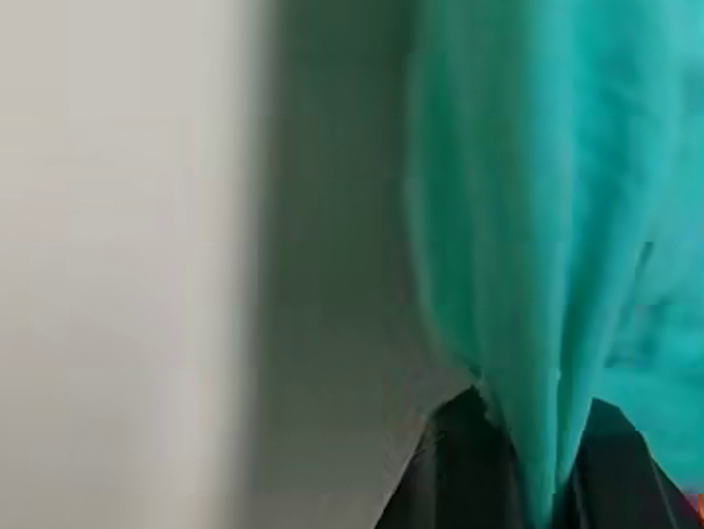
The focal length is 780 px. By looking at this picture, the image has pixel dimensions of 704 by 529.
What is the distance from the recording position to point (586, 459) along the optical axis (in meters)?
0.067

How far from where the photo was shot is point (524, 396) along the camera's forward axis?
2.79 inches

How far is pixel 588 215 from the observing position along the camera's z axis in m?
0.076

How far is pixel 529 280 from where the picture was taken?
0.236 ft

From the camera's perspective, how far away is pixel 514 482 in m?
0.066

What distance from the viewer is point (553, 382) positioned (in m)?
0.070

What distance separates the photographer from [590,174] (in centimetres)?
7.8

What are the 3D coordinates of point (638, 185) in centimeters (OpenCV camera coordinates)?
(2.9, -0.8, 7.8)

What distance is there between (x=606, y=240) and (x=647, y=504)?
0.085 feet

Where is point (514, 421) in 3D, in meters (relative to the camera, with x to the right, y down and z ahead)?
(0.015, 0.015, 0.071)

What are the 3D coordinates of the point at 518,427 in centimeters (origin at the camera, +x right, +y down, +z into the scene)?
(1.6, 1.5, 7.1)

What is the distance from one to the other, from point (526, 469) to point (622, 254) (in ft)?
0.076

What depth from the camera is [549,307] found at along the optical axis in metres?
0.071

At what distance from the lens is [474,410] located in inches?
2.86
